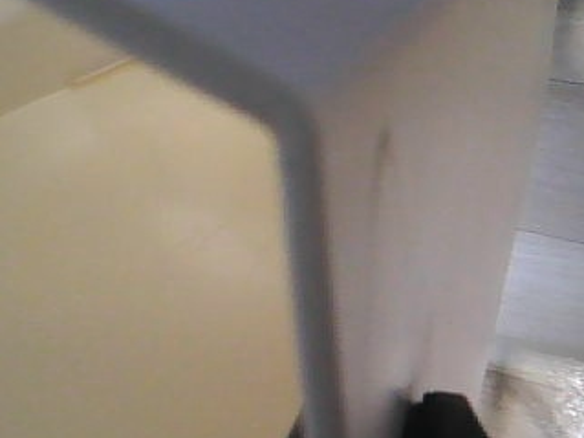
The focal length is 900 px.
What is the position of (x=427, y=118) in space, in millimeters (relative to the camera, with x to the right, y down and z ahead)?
(15, -11, 98)

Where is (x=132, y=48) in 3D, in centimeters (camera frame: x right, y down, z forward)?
(-1.2, -1.3, 6.8)

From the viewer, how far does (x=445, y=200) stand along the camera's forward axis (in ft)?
0.401

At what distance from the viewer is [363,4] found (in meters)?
0.083

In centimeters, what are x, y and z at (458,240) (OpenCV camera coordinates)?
(2.7, 0.4, 14.5)

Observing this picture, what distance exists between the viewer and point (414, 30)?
84mm

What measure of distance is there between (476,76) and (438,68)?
31 mm

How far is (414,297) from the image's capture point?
112 mm

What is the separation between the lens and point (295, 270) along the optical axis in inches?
2.78

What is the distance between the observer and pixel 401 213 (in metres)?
0.092

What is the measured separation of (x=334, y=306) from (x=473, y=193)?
8.6cm

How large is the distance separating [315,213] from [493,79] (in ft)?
0.303

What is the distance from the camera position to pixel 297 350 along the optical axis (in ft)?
0.255

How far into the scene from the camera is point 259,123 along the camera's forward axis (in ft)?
0.209

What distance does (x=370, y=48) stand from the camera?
0.243 feet
